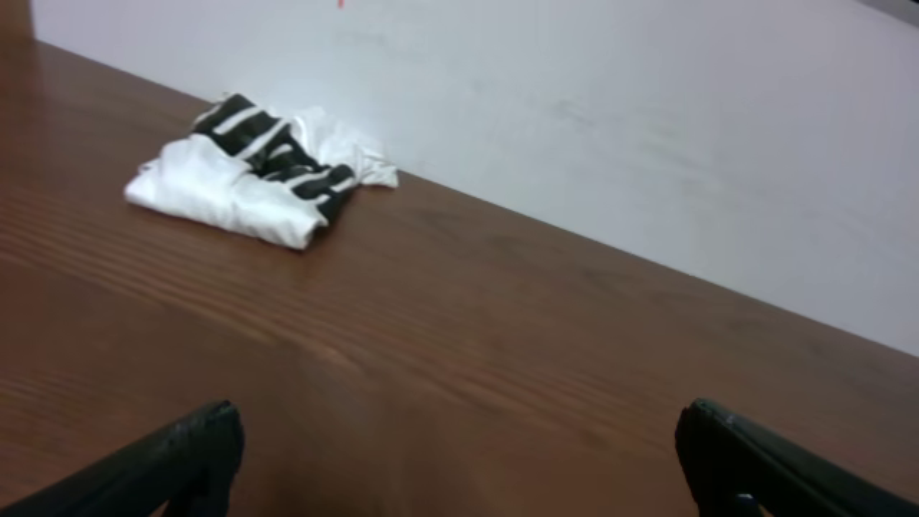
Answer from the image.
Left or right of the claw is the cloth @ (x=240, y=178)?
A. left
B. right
A
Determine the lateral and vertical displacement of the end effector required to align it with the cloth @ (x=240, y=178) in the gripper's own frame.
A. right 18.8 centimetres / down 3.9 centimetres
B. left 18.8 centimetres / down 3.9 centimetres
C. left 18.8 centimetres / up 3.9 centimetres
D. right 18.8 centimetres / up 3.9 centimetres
B
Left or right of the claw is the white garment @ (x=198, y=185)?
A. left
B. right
A
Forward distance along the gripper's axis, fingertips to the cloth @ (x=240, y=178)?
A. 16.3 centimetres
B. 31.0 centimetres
B
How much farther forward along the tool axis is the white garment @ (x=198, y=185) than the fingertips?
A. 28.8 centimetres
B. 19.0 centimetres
A
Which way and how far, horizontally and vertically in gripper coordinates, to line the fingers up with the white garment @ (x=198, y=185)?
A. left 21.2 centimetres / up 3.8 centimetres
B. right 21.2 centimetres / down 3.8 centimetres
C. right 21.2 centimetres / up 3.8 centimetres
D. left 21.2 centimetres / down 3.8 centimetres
D
